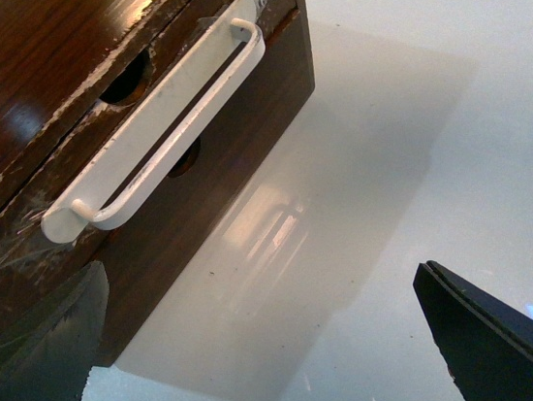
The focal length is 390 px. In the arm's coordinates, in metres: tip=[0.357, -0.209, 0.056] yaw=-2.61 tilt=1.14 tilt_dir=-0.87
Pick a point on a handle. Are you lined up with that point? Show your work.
Handle: at (160, 130)
Going straight down, the gripper lands at: (331, 389)
Error right in the image ≈ -0.074 m
Error up in the image ≈ 0.132 m
Image right, in the arm's axes = (cos(yaw), sin(yaw)) = (cos(-2.61), sin(-2.61)) = (-0.862, -0.507)
Image up, in the arm's axes = (-sin(yaw), cos(yaw)) = (0.507, -0.862)
Move = error right * image right + error up * image up = -0.074 * (-0.862, -0.507) + 0.132 * (0.507, -0.862) = (0.131, -0.076) m
Goal = tip + move = (0.357, -0.209) + (0.131, -0.076) = (0.488, -0.285) m
Distance to move = sqrt(0.131^2 + (-0.076)^2) = 0.151 m
Lined up (within 0.02 m)? 0.151 >= 0.02, so no
